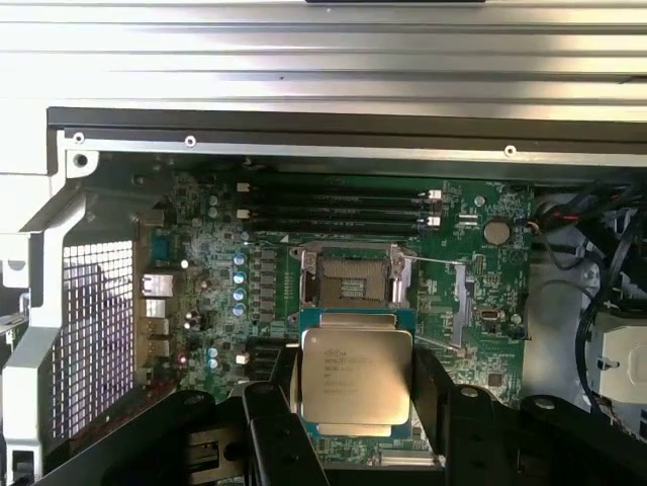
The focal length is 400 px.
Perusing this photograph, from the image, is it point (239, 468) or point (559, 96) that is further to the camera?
point (559, 96)

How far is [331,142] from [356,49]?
0.039m

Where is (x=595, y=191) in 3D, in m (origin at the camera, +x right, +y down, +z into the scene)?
(0.219, -0.045, 0.316)

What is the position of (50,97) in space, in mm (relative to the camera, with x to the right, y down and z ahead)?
(-120, -66, 173)

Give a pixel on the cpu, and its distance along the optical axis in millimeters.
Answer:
[354,376], 139 millimeters

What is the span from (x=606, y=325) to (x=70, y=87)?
0.324 metres

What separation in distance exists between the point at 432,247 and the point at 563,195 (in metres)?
0.118

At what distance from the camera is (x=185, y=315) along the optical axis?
0.333 meters

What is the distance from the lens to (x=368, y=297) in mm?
326

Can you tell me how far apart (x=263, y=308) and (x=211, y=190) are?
10.5 cm

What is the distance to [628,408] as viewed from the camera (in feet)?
0.922

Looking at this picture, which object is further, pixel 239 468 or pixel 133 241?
pixel 133 241

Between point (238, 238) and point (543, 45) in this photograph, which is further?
point (238, 238)

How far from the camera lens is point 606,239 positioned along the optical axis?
31.3 cm

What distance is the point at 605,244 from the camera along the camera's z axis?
12.32 inches

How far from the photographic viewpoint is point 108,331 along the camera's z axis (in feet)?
0.846

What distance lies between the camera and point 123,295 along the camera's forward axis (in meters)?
0.282

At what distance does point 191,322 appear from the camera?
0.327 m
